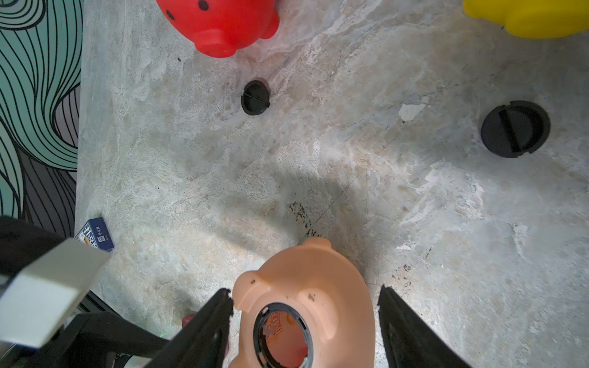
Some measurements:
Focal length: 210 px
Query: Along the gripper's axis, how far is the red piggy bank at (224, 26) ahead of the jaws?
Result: That'd be 0.146 meters.
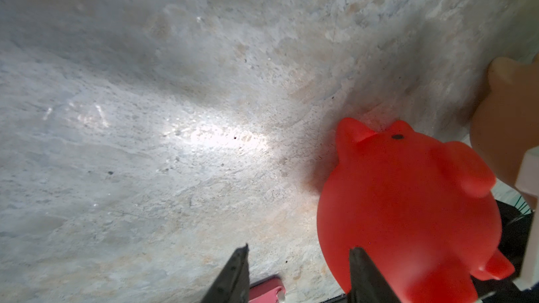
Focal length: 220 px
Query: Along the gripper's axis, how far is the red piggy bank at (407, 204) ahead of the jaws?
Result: That'd be 0.024 meters.
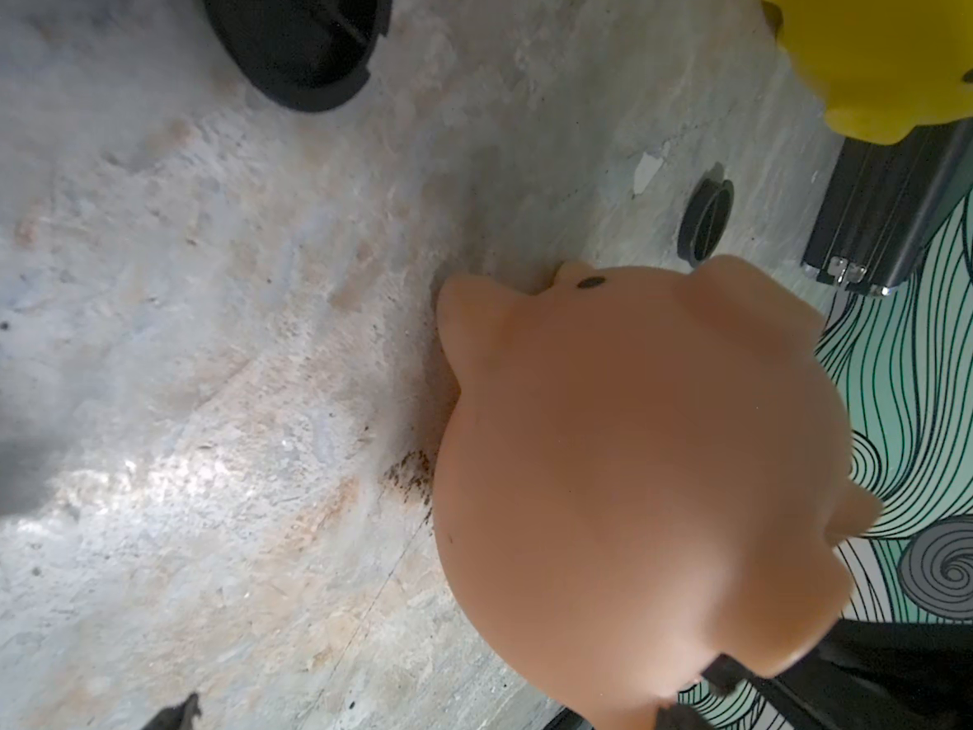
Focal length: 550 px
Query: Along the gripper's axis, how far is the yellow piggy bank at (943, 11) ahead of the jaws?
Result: That'd be 0.139 meters.
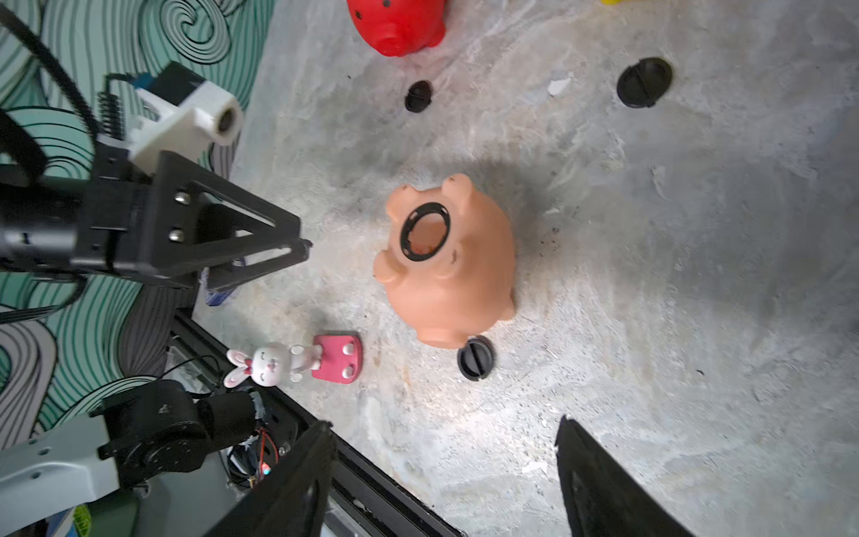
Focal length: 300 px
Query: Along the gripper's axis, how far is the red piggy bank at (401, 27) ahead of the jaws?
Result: That'd be 0.316 meters.
